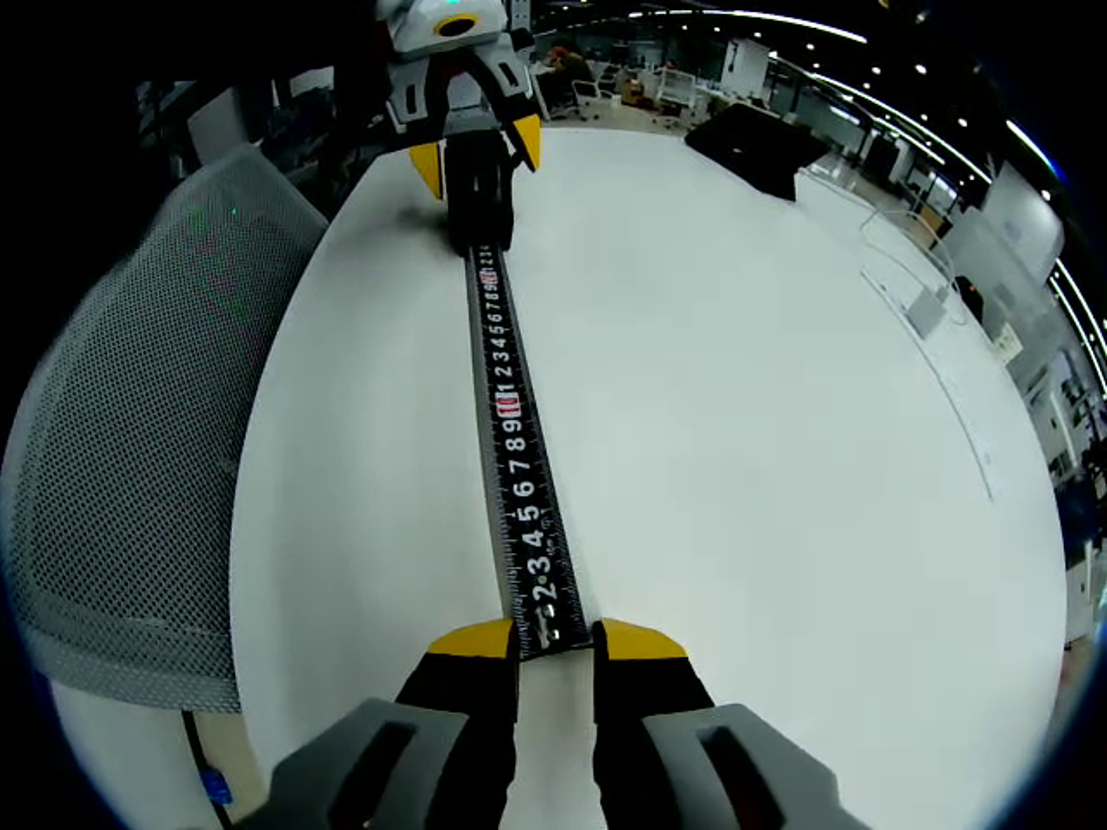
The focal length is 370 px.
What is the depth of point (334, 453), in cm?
15.7
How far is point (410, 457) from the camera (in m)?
0.16
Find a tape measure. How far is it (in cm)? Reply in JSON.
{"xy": [540, 592], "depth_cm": 11.9}
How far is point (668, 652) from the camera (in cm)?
7.9
